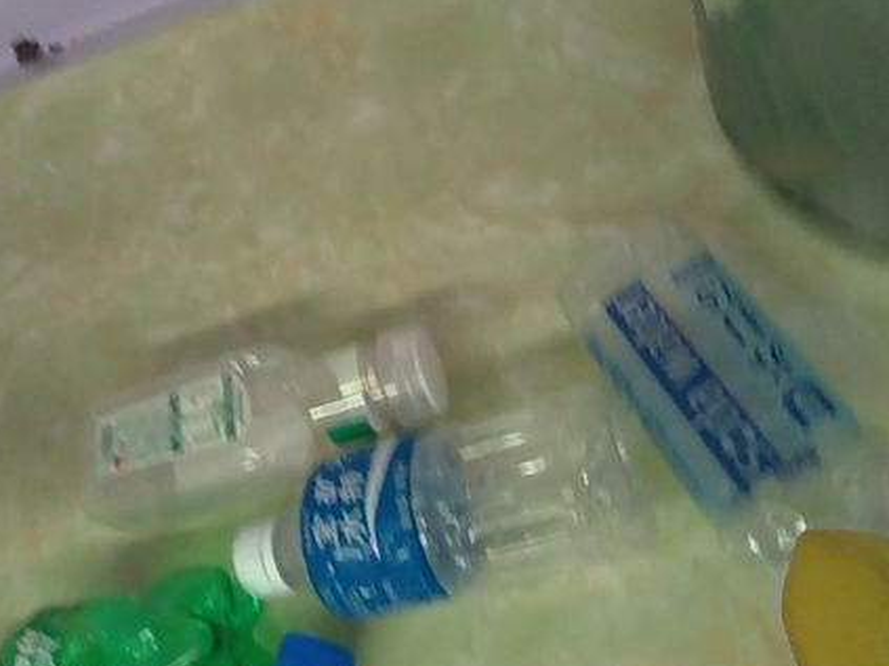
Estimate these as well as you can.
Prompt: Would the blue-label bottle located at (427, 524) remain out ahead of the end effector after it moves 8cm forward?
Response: yes

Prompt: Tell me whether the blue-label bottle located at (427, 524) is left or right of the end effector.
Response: right

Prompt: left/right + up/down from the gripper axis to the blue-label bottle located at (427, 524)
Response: 2.2cm right, then 13.1cm down

